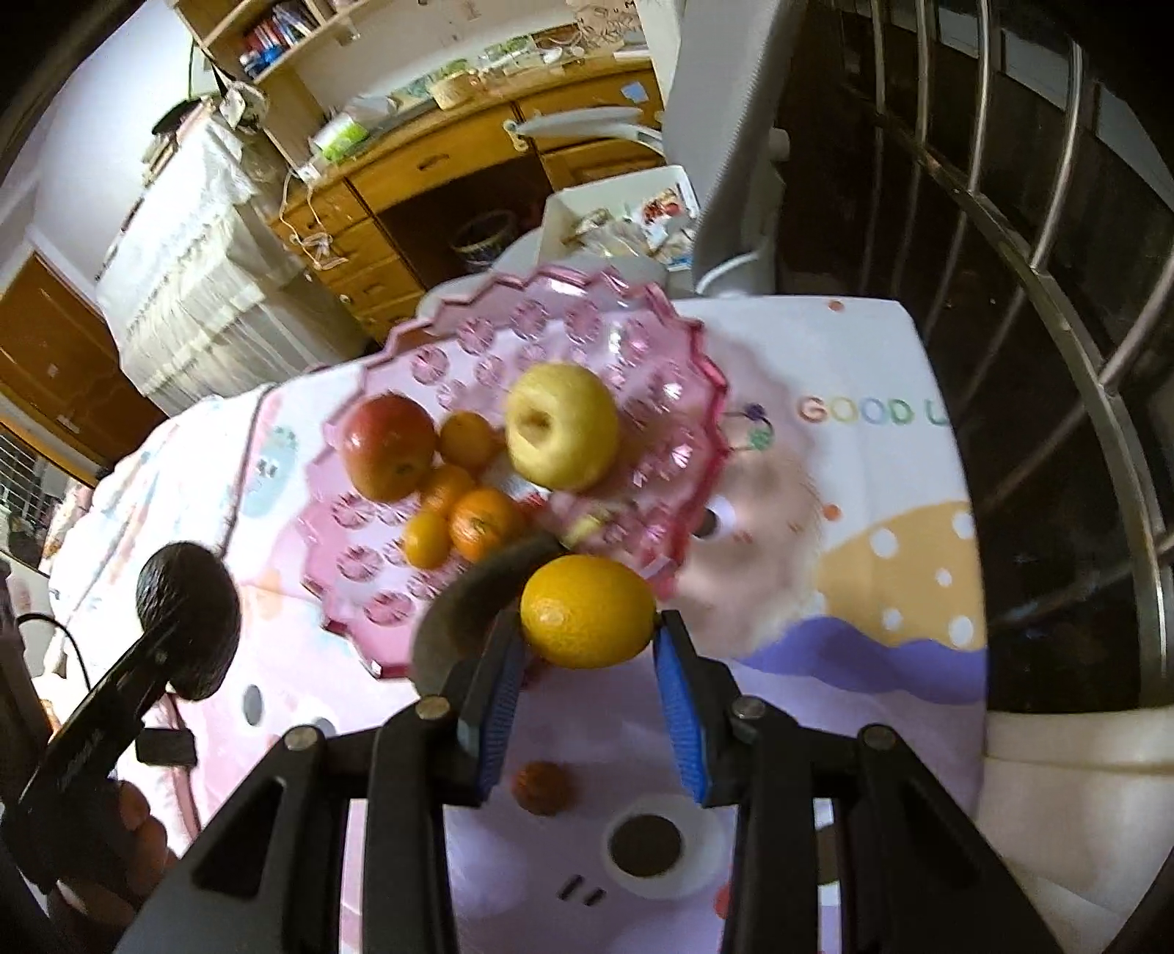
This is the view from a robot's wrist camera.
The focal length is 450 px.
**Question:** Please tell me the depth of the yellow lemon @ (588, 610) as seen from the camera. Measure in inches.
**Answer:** I'd say 4.2 in.

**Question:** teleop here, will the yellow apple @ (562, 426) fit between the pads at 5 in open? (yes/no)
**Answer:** yes

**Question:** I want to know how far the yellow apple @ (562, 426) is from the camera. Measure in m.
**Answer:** It's 0.228 m away.

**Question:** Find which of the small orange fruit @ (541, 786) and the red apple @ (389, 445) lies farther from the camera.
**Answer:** That would be the red apple.

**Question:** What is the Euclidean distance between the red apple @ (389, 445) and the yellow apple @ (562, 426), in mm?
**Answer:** My estimate is 105 mm.

